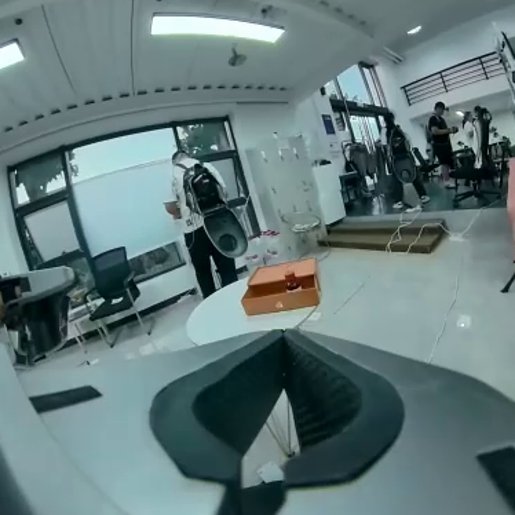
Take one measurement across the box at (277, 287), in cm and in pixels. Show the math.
Physical span: about 26.3 cm
Edge pixels: (245, 293), (319, 281)
Apparent span = sqrt((319 - 245)^2 + (293 - 281)^2) = 75 px
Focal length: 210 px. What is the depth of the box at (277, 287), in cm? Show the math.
Depth = focal length * physical span / apparent span = 210 * 26.3 / 75 = 73.6 cm
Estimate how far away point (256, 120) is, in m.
3.522
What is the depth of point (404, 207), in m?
3.274
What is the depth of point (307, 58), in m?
2.713
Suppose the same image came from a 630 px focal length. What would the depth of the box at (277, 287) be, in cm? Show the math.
Depth = focal length * physical span / apparent span = 630 * 26.3 / 75 = 220.9 cm
